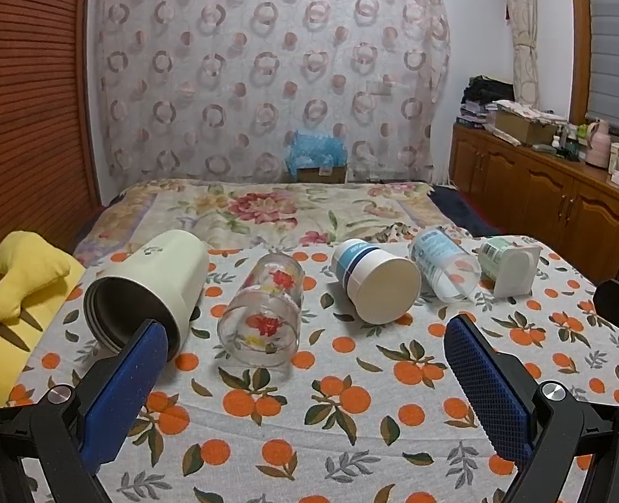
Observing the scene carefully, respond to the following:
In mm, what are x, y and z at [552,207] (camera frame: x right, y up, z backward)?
(1149, 183, -1331)

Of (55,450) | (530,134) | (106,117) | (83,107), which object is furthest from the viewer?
(106,117)

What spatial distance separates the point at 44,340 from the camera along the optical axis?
0.880 ft

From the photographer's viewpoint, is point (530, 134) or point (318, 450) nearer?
point (318, 450)

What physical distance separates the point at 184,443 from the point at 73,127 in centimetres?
121.8

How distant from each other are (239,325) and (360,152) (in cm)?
207.2

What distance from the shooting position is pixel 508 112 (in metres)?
1.604

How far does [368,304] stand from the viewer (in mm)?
317

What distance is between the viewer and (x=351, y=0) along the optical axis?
67.29 inches

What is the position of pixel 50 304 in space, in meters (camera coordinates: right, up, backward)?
(-0.447, -0.102, -0.475)

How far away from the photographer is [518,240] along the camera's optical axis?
0.491 m

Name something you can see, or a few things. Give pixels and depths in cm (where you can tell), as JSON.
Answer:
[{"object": "flowered glass", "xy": [263, 310]}, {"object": "cream steel-lined tumbler", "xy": [150, 285], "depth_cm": 23.7}, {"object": "white square cup", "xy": [510, 268], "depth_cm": 35.2}, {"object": "yellow plush toy", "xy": [9, 308]}, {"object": "orange-print cloth", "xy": [308, 431], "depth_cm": 22.6}, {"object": "floral bedspread", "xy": [274, 206], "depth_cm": 130.3}]

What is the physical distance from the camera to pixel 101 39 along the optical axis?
1.587 metres

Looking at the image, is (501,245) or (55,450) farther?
(501,245)

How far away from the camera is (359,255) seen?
340mm

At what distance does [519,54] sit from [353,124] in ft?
4.031

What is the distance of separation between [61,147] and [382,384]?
1185mm

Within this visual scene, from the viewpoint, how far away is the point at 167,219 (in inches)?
44.13
